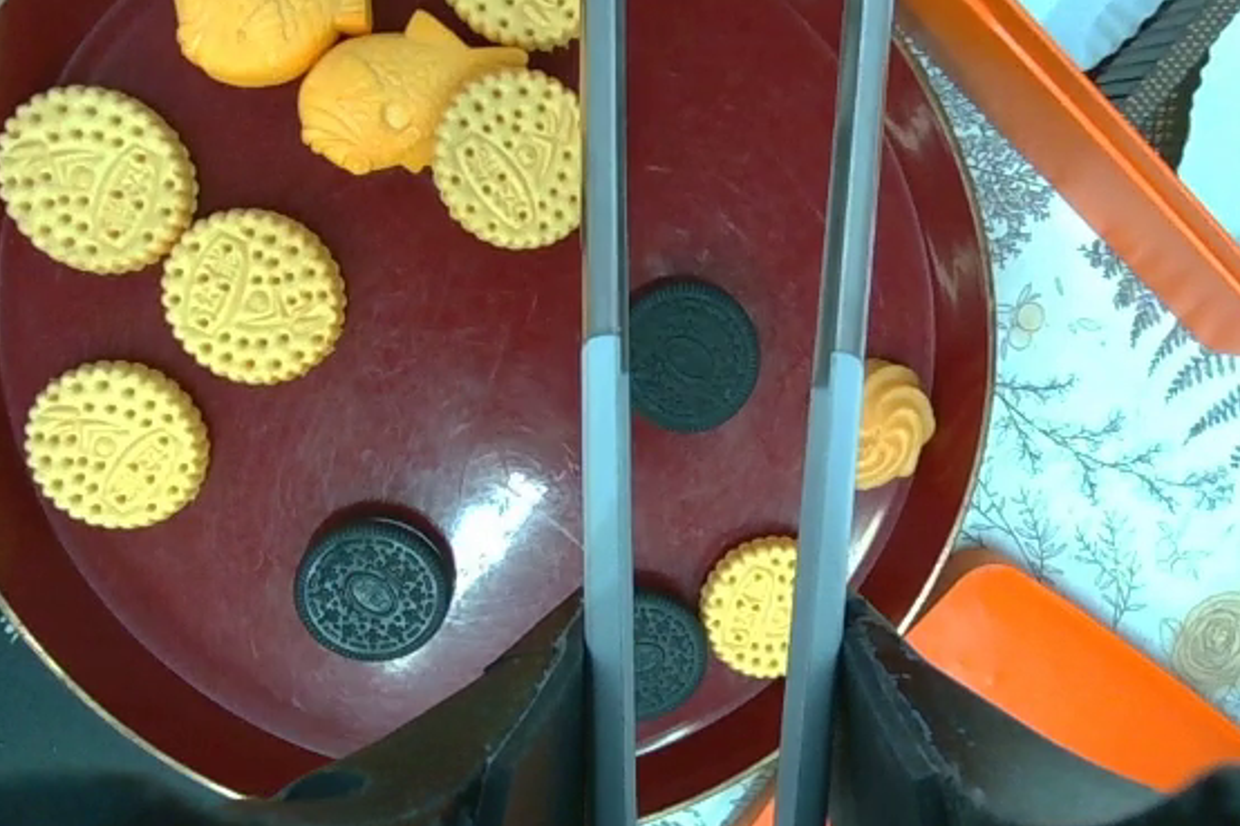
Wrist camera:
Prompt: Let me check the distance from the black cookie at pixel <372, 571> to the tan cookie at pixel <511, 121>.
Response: 5.4 inches

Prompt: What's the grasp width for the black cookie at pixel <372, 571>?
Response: 1.8 inches

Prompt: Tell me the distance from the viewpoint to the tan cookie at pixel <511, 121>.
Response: 10.4 inches

